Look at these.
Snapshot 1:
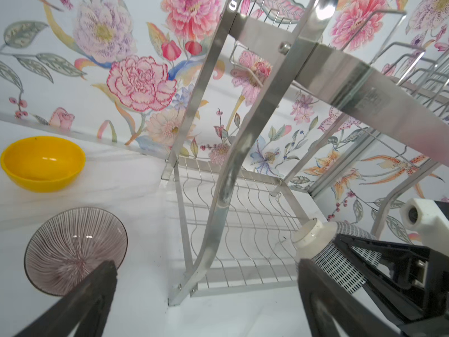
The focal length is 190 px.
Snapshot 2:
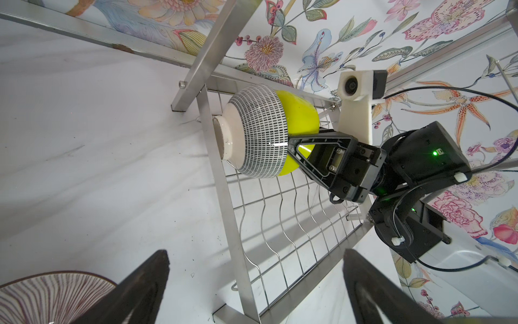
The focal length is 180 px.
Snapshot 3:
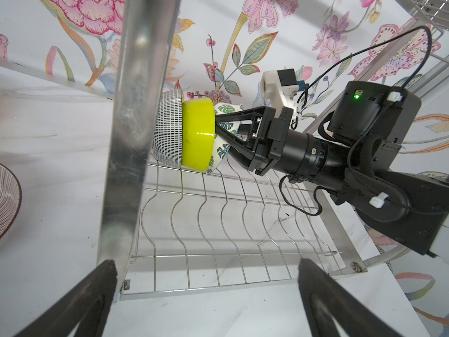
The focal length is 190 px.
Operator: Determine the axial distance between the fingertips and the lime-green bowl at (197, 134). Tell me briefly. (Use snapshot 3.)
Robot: 18.9 cm along the approach axis.
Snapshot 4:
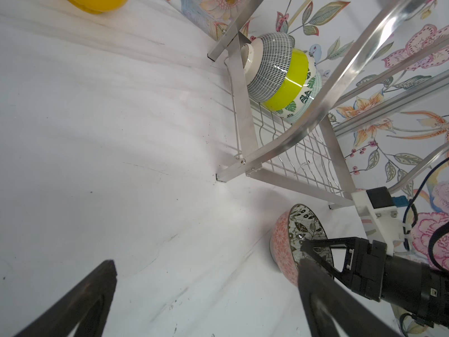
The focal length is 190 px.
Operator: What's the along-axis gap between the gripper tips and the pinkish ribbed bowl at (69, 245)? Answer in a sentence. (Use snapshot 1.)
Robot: That'd be 14.4 cm.
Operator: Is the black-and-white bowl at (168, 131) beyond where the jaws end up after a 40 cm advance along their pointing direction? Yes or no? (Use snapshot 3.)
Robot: no
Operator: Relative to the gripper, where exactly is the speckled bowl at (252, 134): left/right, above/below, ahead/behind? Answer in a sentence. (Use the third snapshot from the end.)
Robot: It needs 0.2 cm left, 2.4 cm up and 11.7 cm forward.
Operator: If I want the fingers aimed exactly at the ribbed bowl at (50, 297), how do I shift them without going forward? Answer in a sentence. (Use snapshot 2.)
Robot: Move 14.9 cm left and 5.7 cm down.
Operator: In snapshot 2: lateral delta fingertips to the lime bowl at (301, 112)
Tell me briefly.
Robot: Roughly 5.7 cm right for the lime bowl at (301, 112).
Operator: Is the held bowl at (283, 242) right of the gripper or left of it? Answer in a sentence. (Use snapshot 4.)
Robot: I'd say right.
